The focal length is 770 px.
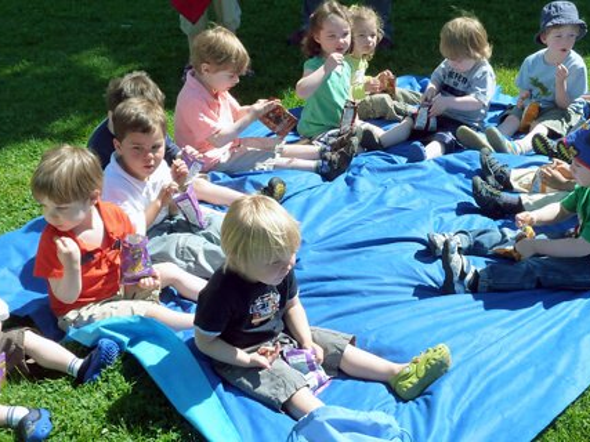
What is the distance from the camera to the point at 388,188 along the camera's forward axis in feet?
18.0

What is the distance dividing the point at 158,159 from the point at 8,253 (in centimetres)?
120

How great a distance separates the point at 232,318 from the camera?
344cm

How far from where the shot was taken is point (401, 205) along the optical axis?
5.29m

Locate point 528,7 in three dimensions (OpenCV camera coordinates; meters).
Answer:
(2.98, -2.72, 9.87)

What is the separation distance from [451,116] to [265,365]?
356 cm

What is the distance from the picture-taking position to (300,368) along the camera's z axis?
11.8 feet

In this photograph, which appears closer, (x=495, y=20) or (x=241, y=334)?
(x=241, y=334)

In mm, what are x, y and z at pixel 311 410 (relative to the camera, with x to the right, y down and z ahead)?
(72, 832, 3371)

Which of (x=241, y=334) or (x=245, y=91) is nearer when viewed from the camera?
(x=241, y=334)

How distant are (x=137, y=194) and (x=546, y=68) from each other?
149 inches

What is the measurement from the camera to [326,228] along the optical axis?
5056mm

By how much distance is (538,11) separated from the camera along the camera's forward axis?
976 cm

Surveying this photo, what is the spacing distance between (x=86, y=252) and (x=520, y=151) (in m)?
3.64

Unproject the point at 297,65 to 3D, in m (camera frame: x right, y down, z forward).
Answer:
(0.03, -1.69, 8.38)

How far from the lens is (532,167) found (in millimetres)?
5706

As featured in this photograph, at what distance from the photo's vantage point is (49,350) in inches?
147

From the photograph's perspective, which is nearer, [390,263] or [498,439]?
[498,439]

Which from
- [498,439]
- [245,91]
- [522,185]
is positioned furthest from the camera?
[245,91]

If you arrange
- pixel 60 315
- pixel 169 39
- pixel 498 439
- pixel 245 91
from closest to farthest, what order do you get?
pixel 498 439
pixel 60 315
pixel 245 91
pixel 169 39

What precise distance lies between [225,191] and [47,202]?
170 centimetres

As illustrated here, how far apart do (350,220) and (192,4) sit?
3.40 meters

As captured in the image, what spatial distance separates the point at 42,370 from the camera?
384 centimetres
